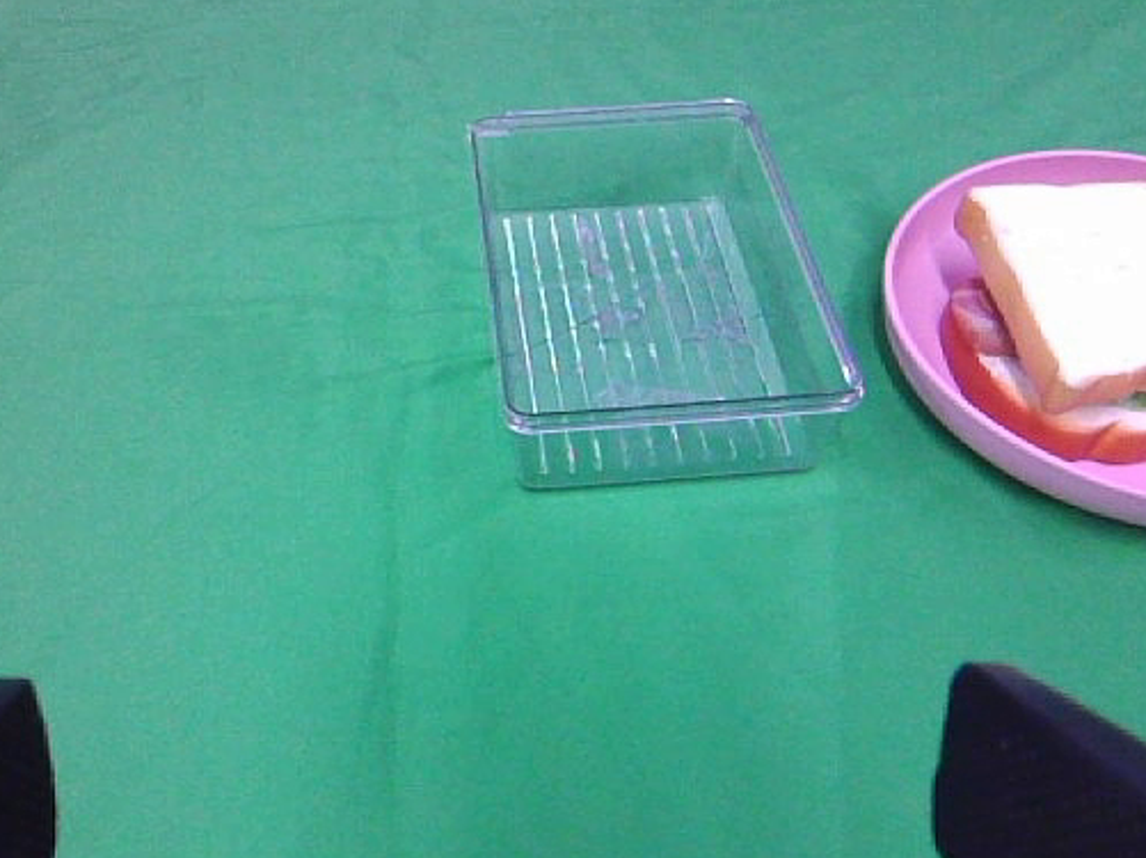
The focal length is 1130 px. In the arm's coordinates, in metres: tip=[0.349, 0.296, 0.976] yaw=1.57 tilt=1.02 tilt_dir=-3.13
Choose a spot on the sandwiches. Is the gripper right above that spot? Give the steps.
Sandwiches: pixel (1105, 296)
Going straight down, the gripper lands: below the image
Error right in the image ≈ 0.248 m
Error up in the image ≈ 0.278 m
Image right, in the arm's axes = (cos(yaw), sin(yaw)) = (cos(1.57), sin(1.57)) = (0.001, 1.000)
Image up, in the arm's axes = (-sin(yaw), cos(yaw)) = (-1.000, 0.001)
Move = error right × image right + error up × image up = 0.248 × (0.001, 1.000) + 0.278 × (-1.000, 0.001) = (-0.278, 0.248) m
New position = tip + move = (0.349, 0.296) + (-0.278, 0.248) = (0.071, 0.544) m
Distance to move = √((-0.278)² + 0.248²) = 0.373 m
Lined up (within 0.02 m)? 0.373 ≥ 0.02, so no
